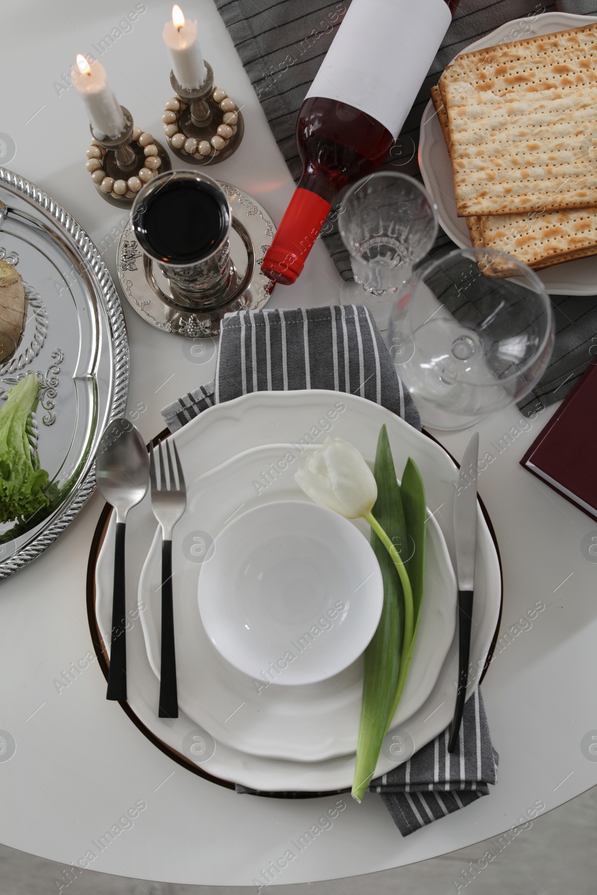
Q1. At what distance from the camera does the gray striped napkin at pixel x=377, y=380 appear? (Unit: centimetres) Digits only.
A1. 46.9

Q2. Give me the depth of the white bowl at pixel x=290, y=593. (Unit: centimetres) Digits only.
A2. 44.3

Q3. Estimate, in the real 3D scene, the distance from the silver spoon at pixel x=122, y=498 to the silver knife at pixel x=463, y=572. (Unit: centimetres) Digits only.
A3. 23.9

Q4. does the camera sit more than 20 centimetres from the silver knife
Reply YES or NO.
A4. YES

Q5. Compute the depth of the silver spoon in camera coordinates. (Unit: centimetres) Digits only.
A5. 45.4

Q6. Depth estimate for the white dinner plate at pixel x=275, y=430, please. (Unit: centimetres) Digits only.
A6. 45.2

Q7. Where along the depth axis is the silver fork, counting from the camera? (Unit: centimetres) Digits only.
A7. 43.8

